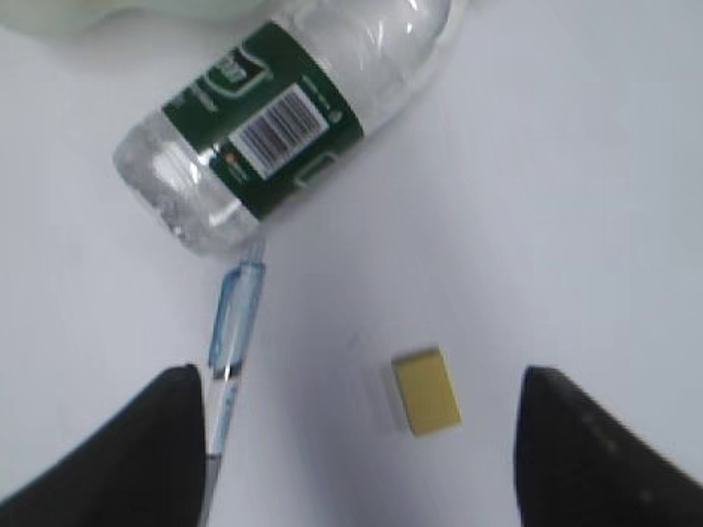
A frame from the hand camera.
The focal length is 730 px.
Question: I'd like the distance from the camera to the eraser at [426, 391]. Round it.
Answer: 32 centimeters

Question: Please verify whether the lens is less than 70 centimeters from the surface at [461, 375].
Answer: yep

Question: What depth would a depth sensor at the camera report for the blue pen at [232, 330]? Round it.
Answer: 32 centimeters

Question: What's the distance to the surface at [400, 502] from the camera position? Round it.
Answer: 33 centimeters

Question: What's the distance from my viewpoint to the surface at [332, 391]? Round it.
Answer: 33 centimeters

Question: What's the distance to the surface at [687, 350] from the camera position? Round it.
Answer: 34 centimeters

Question: Tell me the distance from the viewpoint to the surface at [354, 478]. Round it.
Answer: 33 centimeters

